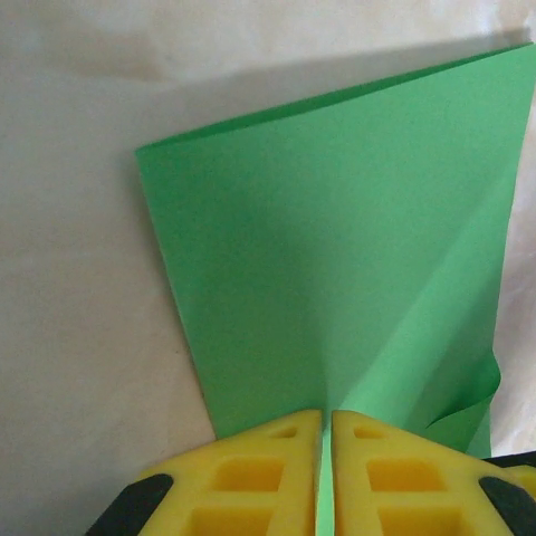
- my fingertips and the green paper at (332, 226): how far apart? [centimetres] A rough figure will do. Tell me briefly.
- The green paper at (332, 226) lies roughly 5 centimetres from the fingertips.
